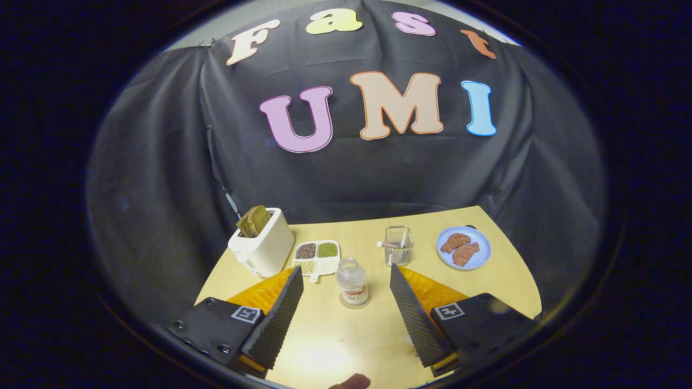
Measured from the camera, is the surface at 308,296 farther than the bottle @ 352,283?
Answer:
Yes
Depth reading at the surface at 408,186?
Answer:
29.6 inches
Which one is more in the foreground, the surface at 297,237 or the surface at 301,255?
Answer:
The surface at 301,255
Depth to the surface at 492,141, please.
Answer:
23.2 inches
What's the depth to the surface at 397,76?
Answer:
18.9 inches
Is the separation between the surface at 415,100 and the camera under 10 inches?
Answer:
No
